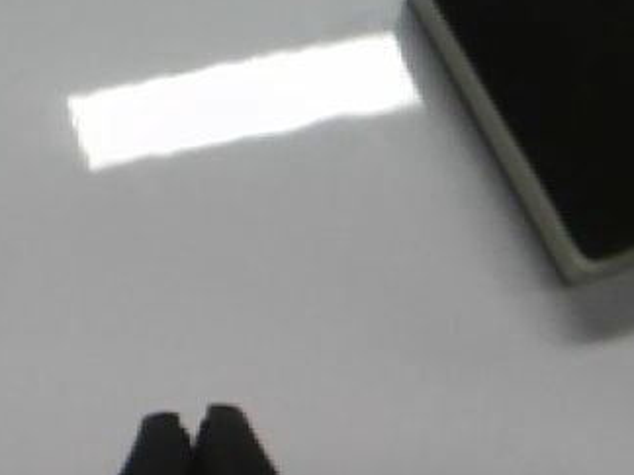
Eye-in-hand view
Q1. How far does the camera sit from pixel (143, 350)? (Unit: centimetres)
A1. 26.2 cm

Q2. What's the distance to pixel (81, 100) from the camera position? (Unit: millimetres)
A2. 290 mm

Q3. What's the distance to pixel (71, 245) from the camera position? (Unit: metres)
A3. 0.273 m

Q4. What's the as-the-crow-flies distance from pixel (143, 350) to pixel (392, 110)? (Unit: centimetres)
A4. 10.0 cm

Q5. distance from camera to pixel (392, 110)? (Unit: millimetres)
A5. 285 mm

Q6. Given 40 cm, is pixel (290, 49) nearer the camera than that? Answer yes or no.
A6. Yes

